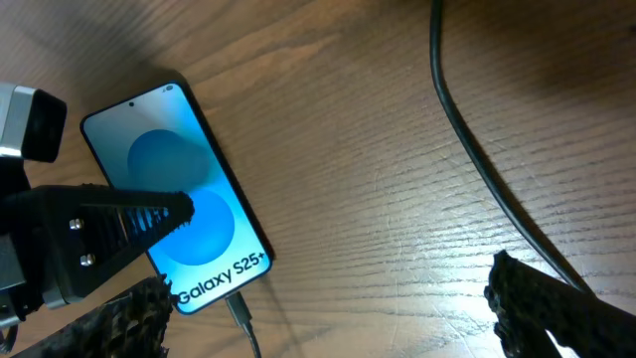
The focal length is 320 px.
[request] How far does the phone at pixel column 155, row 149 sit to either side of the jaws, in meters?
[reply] 0.118 m left
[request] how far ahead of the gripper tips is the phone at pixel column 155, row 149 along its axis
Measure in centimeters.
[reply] 15.0 cm
